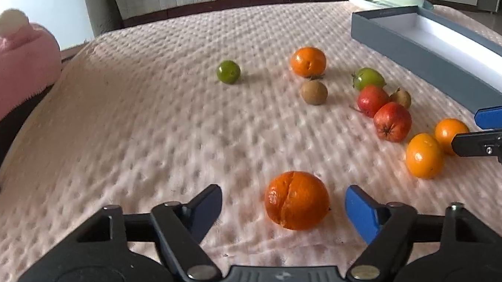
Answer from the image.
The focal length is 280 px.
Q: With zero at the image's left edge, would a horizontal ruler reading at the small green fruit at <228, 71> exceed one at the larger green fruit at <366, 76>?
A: no
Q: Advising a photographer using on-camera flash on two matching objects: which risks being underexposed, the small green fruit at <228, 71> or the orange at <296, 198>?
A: the small green fruit
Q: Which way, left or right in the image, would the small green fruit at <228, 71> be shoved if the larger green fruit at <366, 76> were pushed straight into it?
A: left
